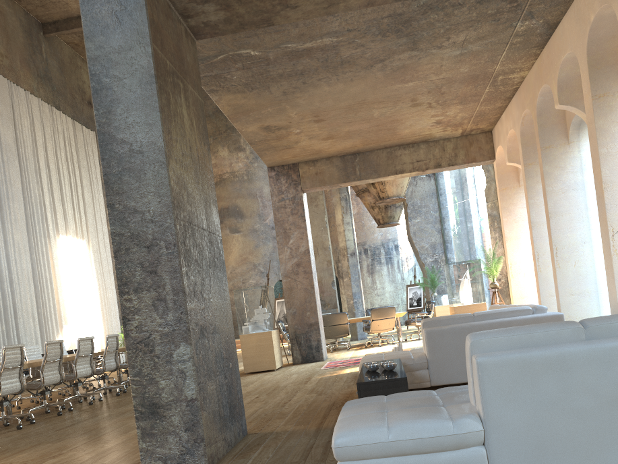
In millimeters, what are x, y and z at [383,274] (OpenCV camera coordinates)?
(3109, 1750, 24602)

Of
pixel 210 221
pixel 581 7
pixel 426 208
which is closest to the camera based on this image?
pixel 210 221

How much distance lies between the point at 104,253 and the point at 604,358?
2104 centimetres

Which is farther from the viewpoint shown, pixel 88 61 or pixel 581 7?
pixel 581 7

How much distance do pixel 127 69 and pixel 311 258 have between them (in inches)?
305

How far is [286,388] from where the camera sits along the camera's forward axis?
24.6ft

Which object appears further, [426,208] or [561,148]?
[426,208]

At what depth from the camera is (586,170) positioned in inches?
1087

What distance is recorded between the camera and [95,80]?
401cm

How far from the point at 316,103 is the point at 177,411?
589 centimetres

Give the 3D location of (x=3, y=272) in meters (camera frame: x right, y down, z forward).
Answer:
(-7.96, 1.07, 15.51)

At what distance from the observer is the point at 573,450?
2.48 meters

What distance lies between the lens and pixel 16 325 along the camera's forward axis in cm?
1563

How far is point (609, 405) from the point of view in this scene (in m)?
2.49

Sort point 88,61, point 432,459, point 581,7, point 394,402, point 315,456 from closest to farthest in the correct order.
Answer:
point 432,459, point 394,402, point 315,456, point 88,61, point 581,7

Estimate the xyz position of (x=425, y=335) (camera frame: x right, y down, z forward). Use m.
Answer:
(1.16, 1.03, 5.82)

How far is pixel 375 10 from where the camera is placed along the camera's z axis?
6.33 metres

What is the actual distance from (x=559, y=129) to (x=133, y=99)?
636 cm

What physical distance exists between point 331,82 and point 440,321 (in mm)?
3652

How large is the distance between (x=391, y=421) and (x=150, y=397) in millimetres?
1768

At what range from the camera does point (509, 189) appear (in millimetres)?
11222

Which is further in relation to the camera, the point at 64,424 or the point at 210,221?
the point at 64,424

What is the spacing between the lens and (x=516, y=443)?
252 centimetres
